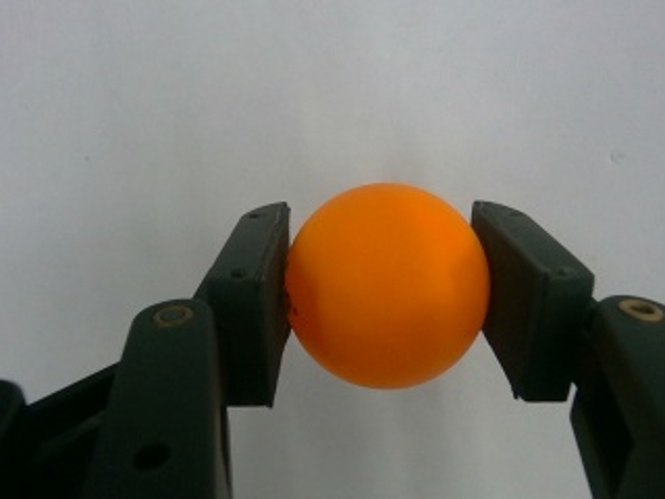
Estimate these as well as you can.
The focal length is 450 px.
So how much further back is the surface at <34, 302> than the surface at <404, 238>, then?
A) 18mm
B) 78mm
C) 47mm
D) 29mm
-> B) 78mm
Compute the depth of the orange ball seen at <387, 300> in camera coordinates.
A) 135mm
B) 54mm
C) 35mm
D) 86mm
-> D) 86mm
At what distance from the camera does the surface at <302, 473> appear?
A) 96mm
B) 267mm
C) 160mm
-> C) 160mm
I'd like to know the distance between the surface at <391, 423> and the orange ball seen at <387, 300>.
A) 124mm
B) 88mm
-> B) 88mm
